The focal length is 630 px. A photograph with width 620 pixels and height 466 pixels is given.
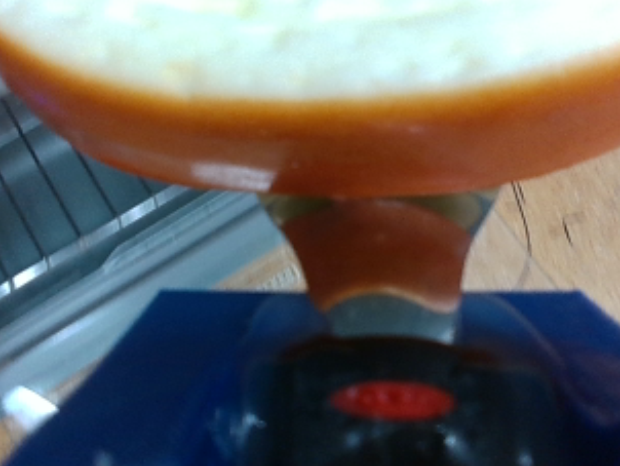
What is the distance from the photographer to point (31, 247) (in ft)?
0.925

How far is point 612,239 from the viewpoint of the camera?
0.400 m

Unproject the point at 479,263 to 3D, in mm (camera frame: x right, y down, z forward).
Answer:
(108, 20, 401)

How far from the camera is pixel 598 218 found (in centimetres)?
40.4

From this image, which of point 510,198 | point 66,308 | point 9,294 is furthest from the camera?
point 510,198

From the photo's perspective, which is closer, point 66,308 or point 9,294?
point 9,294

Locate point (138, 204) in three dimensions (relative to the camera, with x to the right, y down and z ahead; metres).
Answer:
(-0.079, -0.013, 0.290)

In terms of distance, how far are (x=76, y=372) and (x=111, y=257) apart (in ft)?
0.223

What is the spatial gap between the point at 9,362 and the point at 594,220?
0.353m

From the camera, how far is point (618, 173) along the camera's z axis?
412 mm

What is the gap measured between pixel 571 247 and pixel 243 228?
212 millimetres

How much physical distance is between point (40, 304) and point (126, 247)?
50 millimetres

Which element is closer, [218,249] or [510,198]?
[218,249]

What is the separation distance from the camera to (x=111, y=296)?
329 mm

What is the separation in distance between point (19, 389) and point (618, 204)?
373 mm

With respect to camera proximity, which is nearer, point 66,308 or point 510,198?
point 66,308

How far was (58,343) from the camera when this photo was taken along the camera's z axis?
33.0cm

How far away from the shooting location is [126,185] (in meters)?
0.287

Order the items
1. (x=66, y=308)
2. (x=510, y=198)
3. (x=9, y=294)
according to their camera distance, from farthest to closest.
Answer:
(x=510, y=198) > (x=66, y=308) > (x=9, y=294)

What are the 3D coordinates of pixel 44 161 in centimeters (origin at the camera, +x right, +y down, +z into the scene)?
(-12.2, -3.3, 29.2)

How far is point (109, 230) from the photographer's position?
0.289m

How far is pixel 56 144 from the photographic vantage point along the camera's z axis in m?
0.294

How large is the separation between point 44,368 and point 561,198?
1.071ft
